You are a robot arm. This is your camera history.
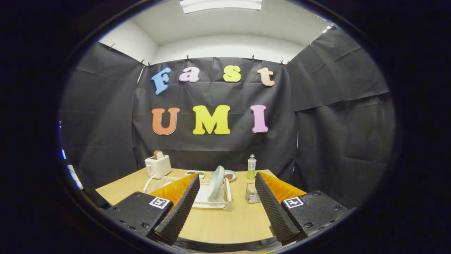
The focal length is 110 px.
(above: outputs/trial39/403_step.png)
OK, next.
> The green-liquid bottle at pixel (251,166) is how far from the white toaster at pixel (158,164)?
About 64.6 centimetres
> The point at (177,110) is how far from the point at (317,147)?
About 132.9 centimetres
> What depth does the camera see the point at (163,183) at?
About 55.4 centimetres
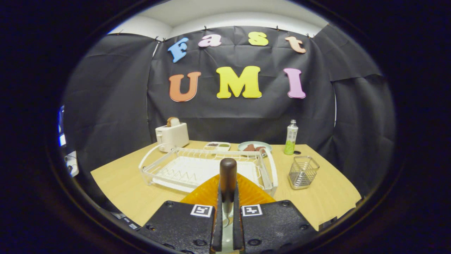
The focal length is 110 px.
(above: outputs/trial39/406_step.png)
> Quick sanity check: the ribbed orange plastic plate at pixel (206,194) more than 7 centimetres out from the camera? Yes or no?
Yes
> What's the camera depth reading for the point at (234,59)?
About 75.9 centimetres
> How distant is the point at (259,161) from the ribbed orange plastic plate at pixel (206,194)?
About 39.0 centimetres
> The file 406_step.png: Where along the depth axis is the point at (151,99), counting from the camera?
About 86.5 centimetres
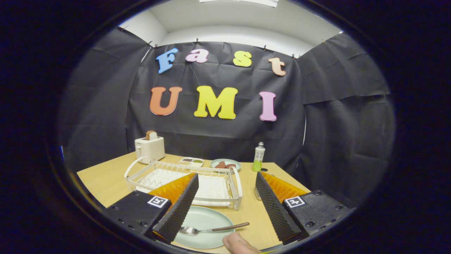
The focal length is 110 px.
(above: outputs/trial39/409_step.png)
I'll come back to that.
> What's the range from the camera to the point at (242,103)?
About 93.6 centimetres
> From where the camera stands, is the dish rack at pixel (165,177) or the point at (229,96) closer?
The dish rack at pixel (165,177)
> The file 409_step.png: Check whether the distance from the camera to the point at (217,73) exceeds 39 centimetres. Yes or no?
Yes
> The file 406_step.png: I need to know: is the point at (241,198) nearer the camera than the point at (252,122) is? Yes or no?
Yes
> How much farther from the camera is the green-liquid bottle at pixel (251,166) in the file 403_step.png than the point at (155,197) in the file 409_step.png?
68.5 centimetres
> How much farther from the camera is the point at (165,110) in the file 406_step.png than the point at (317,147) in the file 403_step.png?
15.8 centimetres
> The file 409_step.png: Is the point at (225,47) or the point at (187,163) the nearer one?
The point at (187,163)
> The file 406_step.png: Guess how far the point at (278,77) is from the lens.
About 74.4 centimetres
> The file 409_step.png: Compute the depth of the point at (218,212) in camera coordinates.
About 24.6 centimetres
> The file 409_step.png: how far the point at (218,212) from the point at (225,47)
About 144.4 centimetres
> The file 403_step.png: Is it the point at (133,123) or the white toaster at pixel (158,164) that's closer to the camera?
The white toaster at pixel (158,164)
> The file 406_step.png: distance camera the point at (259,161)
About 44.4 centimetres
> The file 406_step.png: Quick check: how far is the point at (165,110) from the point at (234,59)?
About 77.2 centimetres
